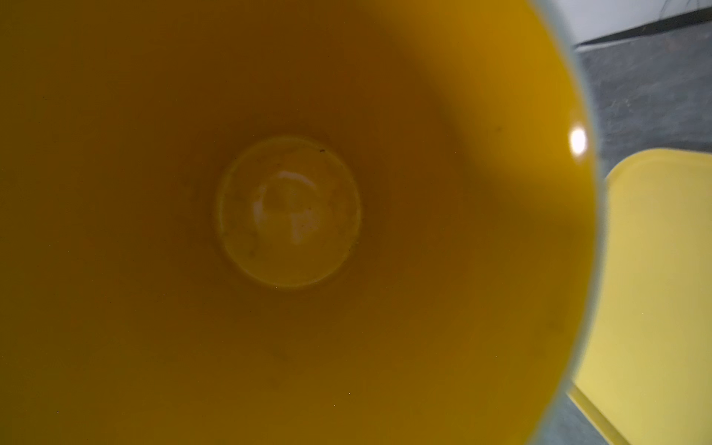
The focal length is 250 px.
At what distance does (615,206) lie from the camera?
1.014ft

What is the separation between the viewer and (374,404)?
63 mm

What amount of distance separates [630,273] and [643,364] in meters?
0.087

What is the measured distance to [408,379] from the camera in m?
0.066

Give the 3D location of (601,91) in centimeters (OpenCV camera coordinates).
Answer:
(38.1, -18.4, 37.4)

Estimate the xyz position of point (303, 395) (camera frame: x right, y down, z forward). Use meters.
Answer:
(-0.012, 0.045, 0.069)

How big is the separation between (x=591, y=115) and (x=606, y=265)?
0.732 feet

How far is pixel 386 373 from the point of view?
0.252 ft

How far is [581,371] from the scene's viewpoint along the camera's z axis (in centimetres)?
29.0

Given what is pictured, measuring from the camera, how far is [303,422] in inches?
2.59

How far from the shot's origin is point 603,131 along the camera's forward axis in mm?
354

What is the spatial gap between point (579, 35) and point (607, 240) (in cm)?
36.8

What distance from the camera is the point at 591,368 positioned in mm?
282

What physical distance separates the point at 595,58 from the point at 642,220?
277 millimetres

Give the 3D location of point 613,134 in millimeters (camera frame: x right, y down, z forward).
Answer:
(364, -112, 340)

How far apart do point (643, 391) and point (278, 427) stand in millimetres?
372

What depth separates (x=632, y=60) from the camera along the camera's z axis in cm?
34.9
